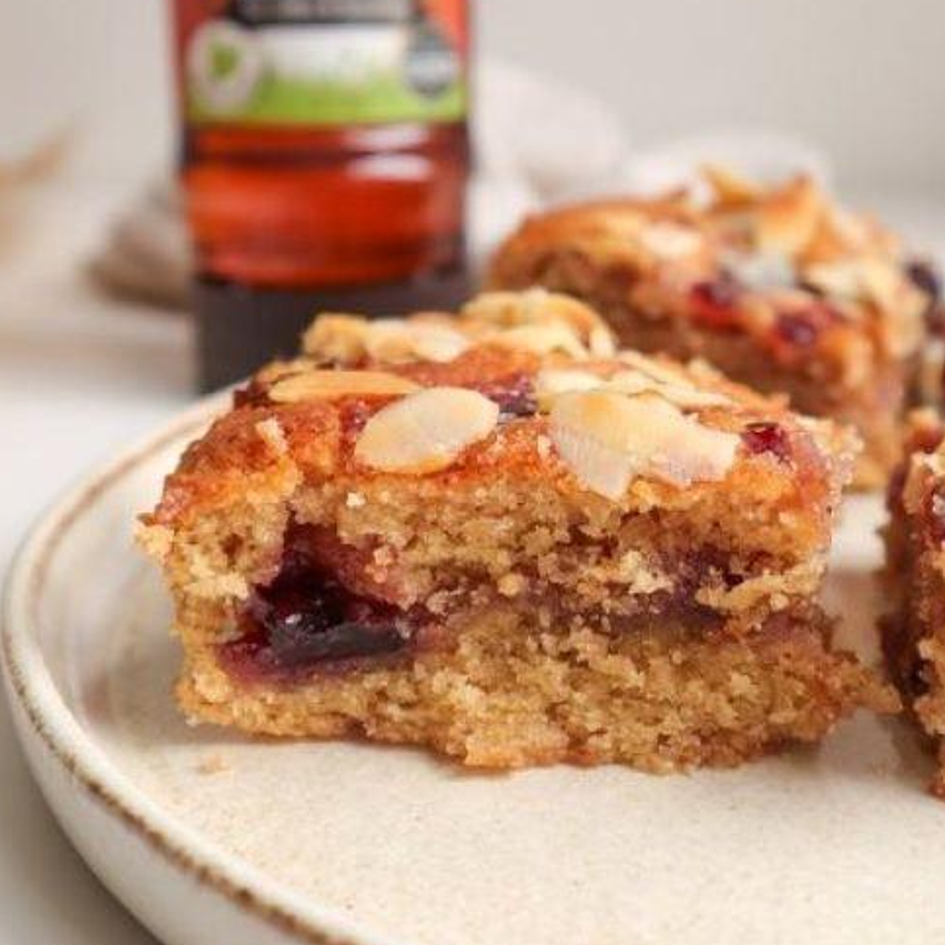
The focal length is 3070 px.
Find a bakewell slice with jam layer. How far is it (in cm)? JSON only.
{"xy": [509, 550], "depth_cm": 26.8}
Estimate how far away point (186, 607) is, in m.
0.271
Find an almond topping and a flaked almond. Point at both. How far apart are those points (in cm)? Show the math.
Almond topping: at (634, 443), depth ≈ 26.4 cm
Flaked almond: at (625, 386), depth ≈ 28.0 cm
Offset in the image plane ≈ 0.5 cm
Depth offset = 28.0 - 26.4 = 1.6 cm
Total distance = sqrt(offset in the image plane^2 + depth offset^2) = sqrt(0.5^2 + 1.6^2) = 1.7 cm
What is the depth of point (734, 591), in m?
0.267
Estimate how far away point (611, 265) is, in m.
0.345
